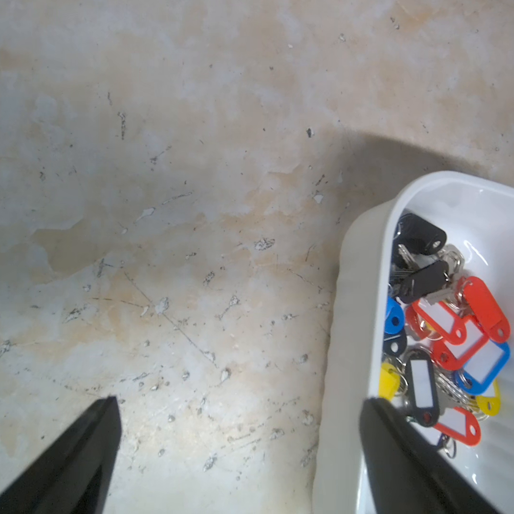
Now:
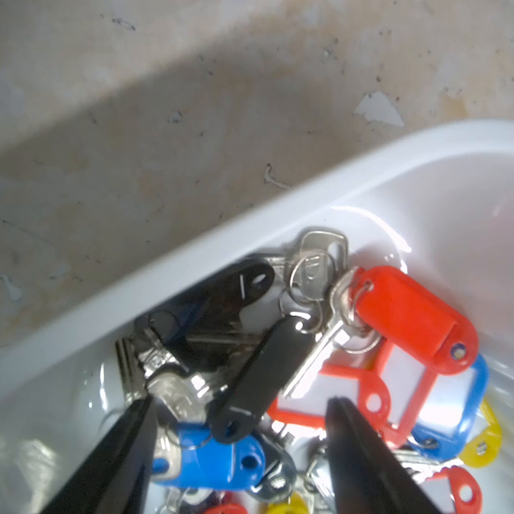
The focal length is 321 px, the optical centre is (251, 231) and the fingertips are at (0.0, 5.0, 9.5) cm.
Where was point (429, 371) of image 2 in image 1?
[484, 336]
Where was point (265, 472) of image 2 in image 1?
[396, 329]
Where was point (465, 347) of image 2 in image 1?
[503, 332]
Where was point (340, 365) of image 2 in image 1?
[449, 308]
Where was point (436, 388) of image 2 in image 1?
[485, 346]
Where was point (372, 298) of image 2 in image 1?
[470, 288]
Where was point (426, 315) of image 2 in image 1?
[491, 308]
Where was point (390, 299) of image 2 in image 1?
[478, 292]
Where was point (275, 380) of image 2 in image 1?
[428, 282]
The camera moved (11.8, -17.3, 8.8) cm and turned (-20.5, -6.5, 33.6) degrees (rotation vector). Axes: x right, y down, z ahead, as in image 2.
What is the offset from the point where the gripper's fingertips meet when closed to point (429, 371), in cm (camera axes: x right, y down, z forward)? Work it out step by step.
Match in image 1: (484, 336)
Lens distortion: small
Corrected for the turn = (484, 336) rotated by (20.5, 6.5, -33.6) degrees = (538, 54)
Parallax in y = 54 - 371 = -317 px
Pixels from centre = 54 - 231 = -177 px
Depth = (focal length × move down - pixels from centre × move ahead) / parallax = (321 × (-17.3) - (-177) × 8.8) / (-317) = (-5553.3 - (-1557.6)) / (-317) = -3995.7 / (-317) = 12.6 cm
Right of the camera ≈ 7.0 cm
Down from the camera ≈ 5.2 cm
From the fingertips = (right, down, depth) - fingertips = (7.0, 5.2, 12.6) - (0.0, 5.0, 9.5) = (7.0, 0.2, 3.1) cm
Would closing now pinch that exact spot? no
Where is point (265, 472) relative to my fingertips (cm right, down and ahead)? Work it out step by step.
Match in image 1: (396, 329)
Lens distortion: small
Corrected for the turn = (396, 329) rotated by (20.5, 6.5, -33.6) degrees = (440, 107)
Parallax in y = 107 - 472 = -365 px
Pixels from centre = 107 - 231 = -124 px
Depth = (focal length × move down - pixels from centre × move ahead) / parallax = (321 × (-17.3) - (-124) × 8.8) / (-365) = (-5553.3 - (-1091.2)) / (-365) = -4462.1 / (-365) = 12.2 cm
Right of the camera ≈ 0.5 cm
Down from the camera ≈ 8.6 cm
From the fingertips = (right, down, depth) - fingertips = (0.5, 8.6, 12.2) - (0.0, 5.0, 9.5) = (0.5, 3.6, 2.7) cm
Would closing now pinch that exact spot? no
